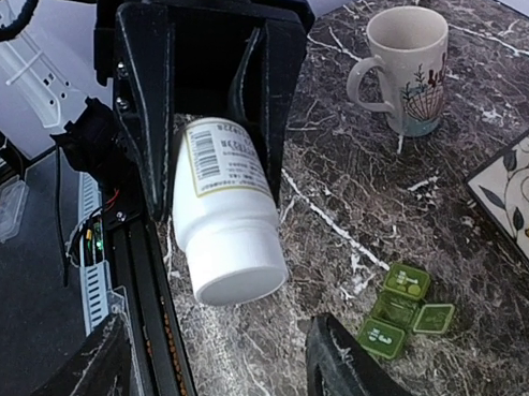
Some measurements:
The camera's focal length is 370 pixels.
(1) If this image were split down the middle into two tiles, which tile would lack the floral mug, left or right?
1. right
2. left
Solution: 2
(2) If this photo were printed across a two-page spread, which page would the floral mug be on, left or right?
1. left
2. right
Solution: 2
